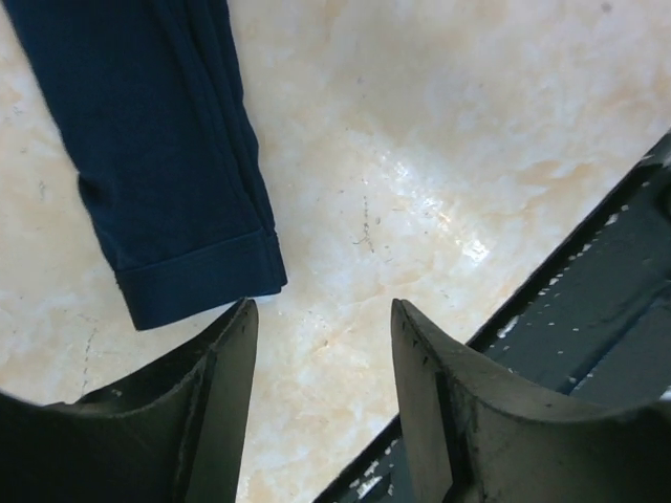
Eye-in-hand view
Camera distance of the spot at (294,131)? Approx. 9.7 in.
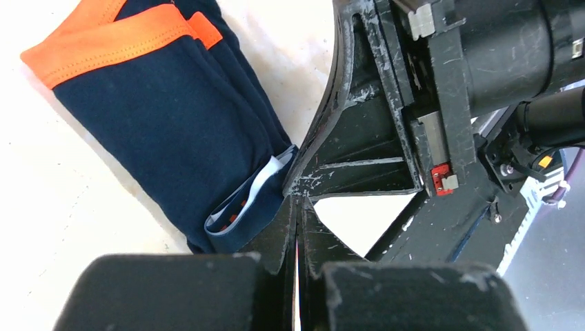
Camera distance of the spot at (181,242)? Approx. 7.1 in.
